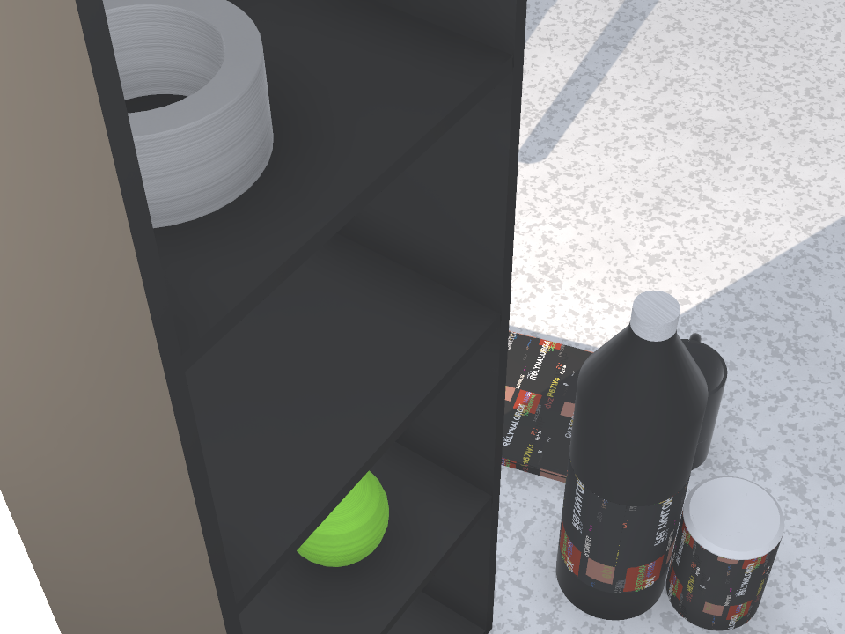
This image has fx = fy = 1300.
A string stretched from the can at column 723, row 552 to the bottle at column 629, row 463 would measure 4.8 in.
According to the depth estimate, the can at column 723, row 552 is 36.9 in from the camera.
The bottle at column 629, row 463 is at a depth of 34.4 in.
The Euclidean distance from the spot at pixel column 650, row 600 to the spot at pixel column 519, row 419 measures 8.2 in.
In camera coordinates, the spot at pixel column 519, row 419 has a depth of 45.2 in.
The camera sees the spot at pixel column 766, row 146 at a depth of 55.8 in.
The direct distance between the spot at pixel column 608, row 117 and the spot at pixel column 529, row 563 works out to 23.3 in.
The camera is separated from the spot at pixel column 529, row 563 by 41.7 in.
